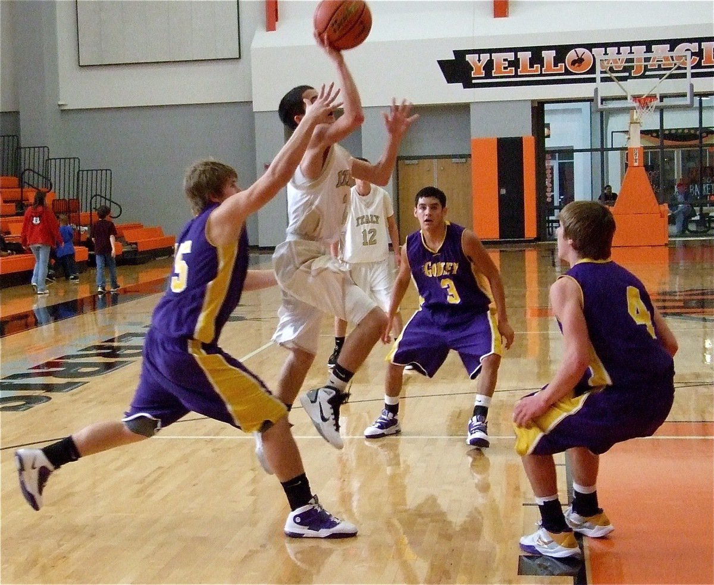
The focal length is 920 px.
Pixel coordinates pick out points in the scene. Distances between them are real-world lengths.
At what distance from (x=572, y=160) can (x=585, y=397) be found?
797 inches

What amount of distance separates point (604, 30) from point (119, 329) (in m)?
14.6

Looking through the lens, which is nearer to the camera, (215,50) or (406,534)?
(406,534)

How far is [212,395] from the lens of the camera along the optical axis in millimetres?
3320

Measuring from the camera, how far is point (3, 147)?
21422 mm

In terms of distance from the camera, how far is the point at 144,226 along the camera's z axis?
886 inches

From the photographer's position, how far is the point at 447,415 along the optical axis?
5527mm

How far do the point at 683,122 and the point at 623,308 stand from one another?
67.8 ft

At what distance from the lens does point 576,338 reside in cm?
299

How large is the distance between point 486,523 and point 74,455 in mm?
1630

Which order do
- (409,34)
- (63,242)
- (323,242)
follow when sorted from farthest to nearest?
1. (409,34)
2. (63,242)
3. (323,242)

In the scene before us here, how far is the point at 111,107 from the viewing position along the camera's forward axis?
2228cm

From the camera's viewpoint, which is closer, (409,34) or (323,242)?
(323,242)

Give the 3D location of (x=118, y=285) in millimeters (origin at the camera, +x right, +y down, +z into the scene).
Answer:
(-3746, -108, 14414)

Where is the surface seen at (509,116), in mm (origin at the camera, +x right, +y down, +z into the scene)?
(3471, -4015, 20938)

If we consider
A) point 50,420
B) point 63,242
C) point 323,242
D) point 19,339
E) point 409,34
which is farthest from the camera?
point 409,34

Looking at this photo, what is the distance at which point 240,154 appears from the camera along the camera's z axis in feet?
72.2

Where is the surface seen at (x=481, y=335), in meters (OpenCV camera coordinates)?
(0.68, 0.23, 4.99)

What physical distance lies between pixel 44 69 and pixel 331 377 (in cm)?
1977

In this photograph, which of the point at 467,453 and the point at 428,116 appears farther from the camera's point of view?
the point at 428,116

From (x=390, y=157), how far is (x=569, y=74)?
17232 millimetres

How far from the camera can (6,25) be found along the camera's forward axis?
21312 millimetres

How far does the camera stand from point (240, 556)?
333 cm
